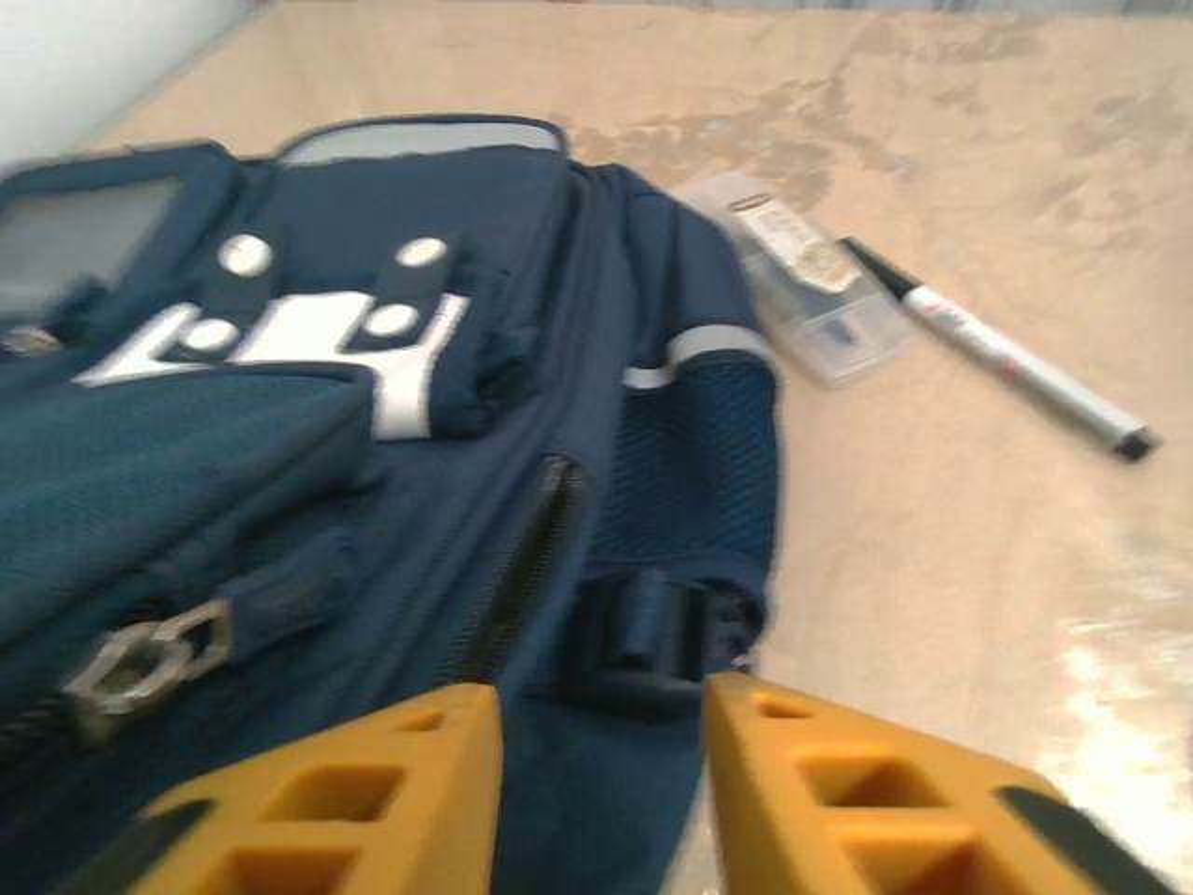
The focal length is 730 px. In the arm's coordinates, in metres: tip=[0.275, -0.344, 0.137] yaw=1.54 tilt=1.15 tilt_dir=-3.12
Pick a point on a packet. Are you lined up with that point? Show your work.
Packet: pixel (802, 280)
Going straight down, the gripper lands at: (660, 879)
Offset right in the image ≈ 0.070 m
Offset up in the image ≈ 0.210 m
Image right, in the arm's axes = (cos(yaw), sin(yaw)) = (cos(1.54), sin(1.54)) = (0.031, 1.000)
Image up, in the arm's axes = (-sin(yaw), cos(yaw)) = (-1.000, 0.031)
Move = offset right × image right + offset up × image up = 0.070 × (0.031, 1.000) + 0.210 × (-1.000, 0.031) = (-0.208, 0.077) m
Goal = tip + move = (0.275, -0.344) + (-0.208, 0.077) = (0.067, -0.267) m
Length of the move = √((-0.208)² + 0.077²) = 0.222 m
Lined up (within 0.02 m)? 0.222 ≥ 0.02, so no
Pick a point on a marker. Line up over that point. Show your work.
Marker: pixel (1007, 357)
Going straight down, the gripper lands at: (660, 879)
Offset right in the image ≈ 0.140 m
Offset up in the image ≈ 0.169 m
Image right, in the arm's axes = (cos(yaw), sin(yaw)) = (cos(1.54), sin(1.54)) = (0.031, 1.000)
Image up, in the arm's axes = (-sin(yaw), cos(yaw)) = (-1.000, 0.031)
Move = offset right × image right + offset up × image up = 0.140 × (0.031, 1.000) + 0.169 × (-1.000, 0.031) = (-0.165, 0.145) m
Goal = tip + move = (0.275, -0.344) + (-0.165, 0.145) = (0.110, -0.199) m
Length of the move = √((-0.165)² + 0.145²) = 0.220 m
Already lined up (within 0.02 m)? 0.220 ≥ 0.02, so no
